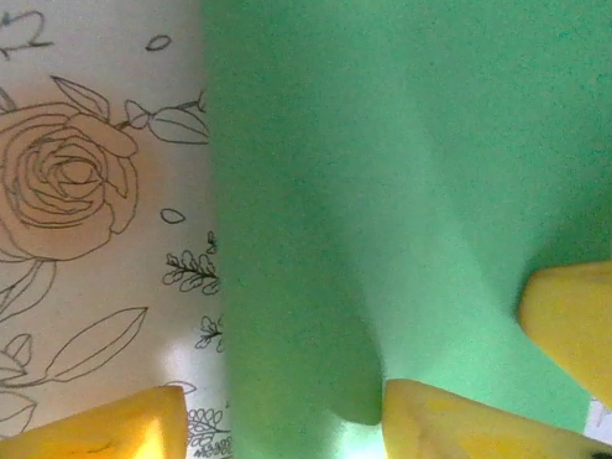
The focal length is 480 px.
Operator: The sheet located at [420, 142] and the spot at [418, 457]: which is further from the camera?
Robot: the sheet located at [420, 142]
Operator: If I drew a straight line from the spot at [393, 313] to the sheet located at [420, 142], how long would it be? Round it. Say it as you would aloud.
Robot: four centimetres
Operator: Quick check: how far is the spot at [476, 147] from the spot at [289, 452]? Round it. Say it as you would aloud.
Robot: eight centimetres
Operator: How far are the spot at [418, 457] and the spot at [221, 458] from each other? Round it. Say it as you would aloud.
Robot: six centimetres
